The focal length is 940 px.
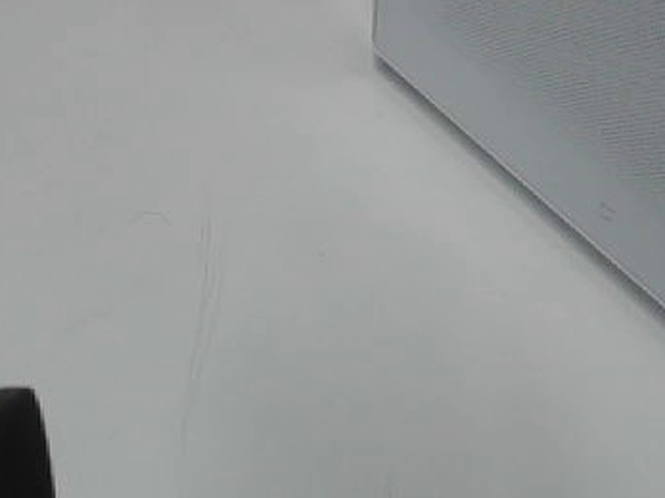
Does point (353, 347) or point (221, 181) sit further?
point (221, 181)

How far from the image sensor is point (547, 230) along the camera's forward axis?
0.447m

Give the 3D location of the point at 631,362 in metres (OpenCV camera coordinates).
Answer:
(0.129, 0.049, 0.402)

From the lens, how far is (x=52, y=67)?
51.6 cm

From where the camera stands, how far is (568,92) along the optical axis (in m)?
0.396

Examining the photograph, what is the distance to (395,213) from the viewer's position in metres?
0.454

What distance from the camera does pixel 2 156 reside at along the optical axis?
47.5 cm

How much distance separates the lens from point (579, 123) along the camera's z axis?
40.0cm

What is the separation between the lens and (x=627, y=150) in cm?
38.2

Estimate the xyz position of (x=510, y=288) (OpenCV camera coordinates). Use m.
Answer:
(0.081, 0.018, 0.427)

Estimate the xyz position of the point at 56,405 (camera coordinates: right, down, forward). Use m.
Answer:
(-0.109, 0.062, 0.391)

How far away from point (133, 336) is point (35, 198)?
0.095 metres

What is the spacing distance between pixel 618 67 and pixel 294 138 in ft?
0.586

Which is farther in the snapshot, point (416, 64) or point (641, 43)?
point (416, 64)

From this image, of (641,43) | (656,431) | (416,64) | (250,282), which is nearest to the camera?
(641,43)

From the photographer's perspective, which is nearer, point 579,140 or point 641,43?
point 641,43

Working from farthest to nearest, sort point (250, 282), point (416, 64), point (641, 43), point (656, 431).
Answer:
point (416, 64) → point (250, 282) → point (656, 431) → point (641, 43)

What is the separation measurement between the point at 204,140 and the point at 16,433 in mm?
378

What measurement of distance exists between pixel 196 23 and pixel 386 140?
0.138 m

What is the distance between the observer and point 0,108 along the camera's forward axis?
0.496 meters

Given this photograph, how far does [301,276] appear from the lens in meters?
0.430

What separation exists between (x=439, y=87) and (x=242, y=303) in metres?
0.153

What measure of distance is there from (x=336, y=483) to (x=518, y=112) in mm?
186
